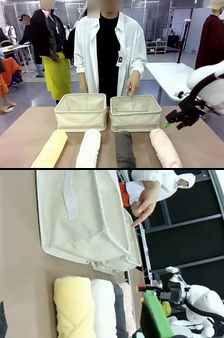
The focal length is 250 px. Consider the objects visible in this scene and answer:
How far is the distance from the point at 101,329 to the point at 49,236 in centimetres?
27.3

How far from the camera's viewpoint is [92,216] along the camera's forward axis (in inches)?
18.31

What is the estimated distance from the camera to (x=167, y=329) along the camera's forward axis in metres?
0.116

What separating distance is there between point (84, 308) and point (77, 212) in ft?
0.616

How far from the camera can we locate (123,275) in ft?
4.179

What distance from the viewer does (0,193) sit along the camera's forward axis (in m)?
0.367

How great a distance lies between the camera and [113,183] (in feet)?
2.364

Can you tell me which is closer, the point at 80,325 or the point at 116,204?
the point at 80,325

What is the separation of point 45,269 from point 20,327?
14.5 centimetres

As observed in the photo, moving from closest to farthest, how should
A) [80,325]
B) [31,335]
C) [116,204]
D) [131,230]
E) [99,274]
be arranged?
[31,335] → [80,325] → [116,204] → [99,274] → [131,230]

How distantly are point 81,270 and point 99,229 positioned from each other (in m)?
0.235

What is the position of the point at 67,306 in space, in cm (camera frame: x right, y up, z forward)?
(-8.4, -10.1, 46.0)

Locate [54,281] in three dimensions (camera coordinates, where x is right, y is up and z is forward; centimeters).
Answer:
(-11.9, -5.8, 50.2)

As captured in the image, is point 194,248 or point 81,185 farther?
point 194,248

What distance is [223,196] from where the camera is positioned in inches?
153.76

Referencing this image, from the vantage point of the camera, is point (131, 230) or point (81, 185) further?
point (131, 230)

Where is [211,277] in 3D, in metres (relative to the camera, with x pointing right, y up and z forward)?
(1.705, -0.408, 3.984)

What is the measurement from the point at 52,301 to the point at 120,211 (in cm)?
37.7

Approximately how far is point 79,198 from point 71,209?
2.8cm

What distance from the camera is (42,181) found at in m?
0.500

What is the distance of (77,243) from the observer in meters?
0.481

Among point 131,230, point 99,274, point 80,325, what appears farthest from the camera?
point 131,230

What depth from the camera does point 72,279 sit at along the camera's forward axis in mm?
475
